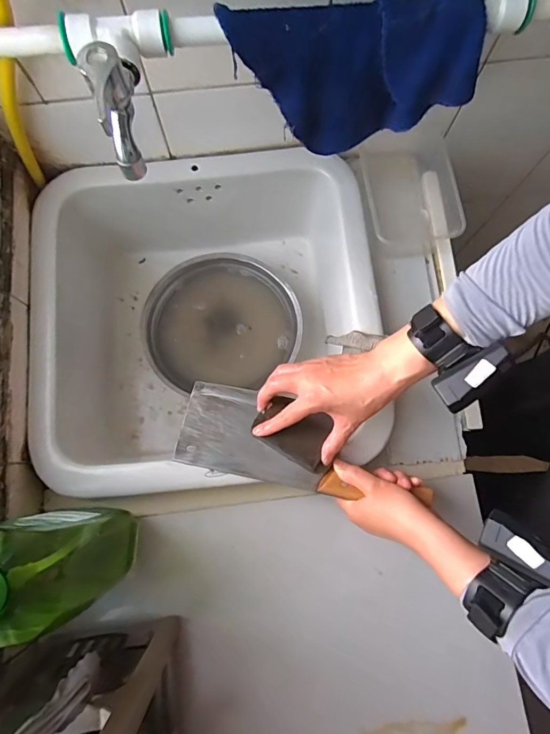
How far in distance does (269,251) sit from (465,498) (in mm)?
492

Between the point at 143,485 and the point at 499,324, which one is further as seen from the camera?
the point at 143,485

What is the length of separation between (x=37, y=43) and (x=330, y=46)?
0.247 meters

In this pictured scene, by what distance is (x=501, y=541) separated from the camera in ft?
1.148

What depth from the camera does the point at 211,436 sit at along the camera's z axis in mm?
512

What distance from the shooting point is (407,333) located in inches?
16.12

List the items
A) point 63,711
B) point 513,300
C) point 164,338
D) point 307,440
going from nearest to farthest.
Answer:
point 63,711 < point 513,300 < point 307,440 < point 164,338

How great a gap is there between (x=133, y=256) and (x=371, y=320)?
43.2 centimetres

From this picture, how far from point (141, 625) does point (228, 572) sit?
111 millimetres

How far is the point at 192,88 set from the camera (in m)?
0.491

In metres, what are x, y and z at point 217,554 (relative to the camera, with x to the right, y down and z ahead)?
(-0.072, 0.231, 0.522)

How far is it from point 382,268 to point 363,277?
81 millimetres

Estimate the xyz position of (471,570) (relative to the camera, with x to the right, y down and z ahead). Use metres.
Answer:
(0.172, 0.178, 0.369)

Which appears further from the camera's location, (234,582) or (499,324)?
(234,582)

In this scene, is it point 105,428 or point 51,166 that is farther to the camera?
point 105,428

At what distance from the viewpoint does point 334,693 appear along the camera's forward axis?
0.486 meters

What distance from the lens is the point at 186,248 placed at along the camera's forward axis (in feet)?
2.418

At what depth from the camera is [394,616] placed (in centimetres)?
50.5

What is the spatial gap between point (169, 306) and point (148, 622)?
434 mm

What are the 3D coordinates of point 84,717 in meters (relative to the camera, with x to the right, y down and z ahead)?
(-0.143, 0.263, 0.317)

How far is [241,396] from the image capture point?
1.744 feet

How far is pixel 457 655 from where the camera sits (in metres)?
0.490

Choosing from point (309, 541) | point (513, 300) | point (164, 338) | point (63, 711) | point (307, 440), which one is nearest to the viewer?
point (63, 711)
